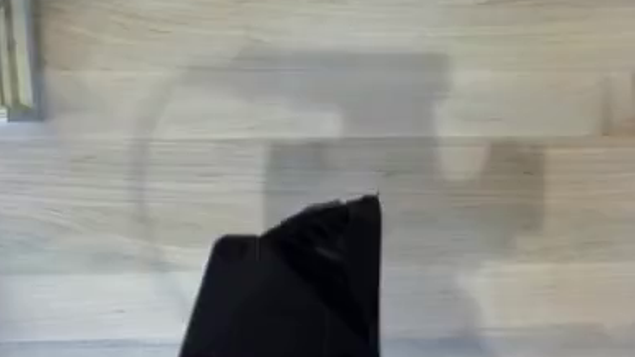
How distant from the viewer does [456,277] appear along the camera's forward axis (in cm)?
41.7

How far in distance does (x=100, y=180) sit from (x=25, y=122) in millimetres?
58

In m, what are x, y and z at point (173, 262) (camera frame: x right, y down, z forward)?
(-0.098, 0.058, 0.424)

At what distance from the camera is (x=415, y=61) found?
40.5cm

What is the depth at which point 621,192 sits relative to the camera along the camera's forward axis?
0.41m

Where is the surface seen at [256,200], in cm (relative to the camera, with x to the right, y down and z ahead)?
(-4.1, 1.5, 41.8)

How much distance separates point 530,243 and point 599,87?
0.12 metres

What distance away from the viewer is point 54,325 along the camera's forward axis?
43.1cm

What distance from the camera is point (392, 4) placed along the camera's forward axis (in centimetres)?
40.2

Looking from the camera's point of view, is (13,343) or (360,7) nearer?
(360,7)

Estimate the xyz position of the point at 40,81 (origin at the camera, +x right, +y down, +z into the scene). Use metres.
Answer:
(-0.181, -0.065, 0.415)

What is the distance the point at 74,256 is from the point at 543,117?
13.23 inches

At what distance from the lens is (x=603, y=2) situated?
39.6 centimetres

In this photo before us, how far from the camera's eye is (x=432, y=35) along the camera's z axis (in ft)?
1.32

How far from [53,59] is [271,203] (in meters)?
0.17

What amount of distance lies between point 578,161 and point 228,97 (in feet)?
0.81

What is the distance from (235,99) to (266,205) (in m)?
0.08

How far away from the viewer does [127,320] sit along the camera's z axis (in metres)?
0.43

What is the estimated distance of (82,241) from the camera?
0.42 m
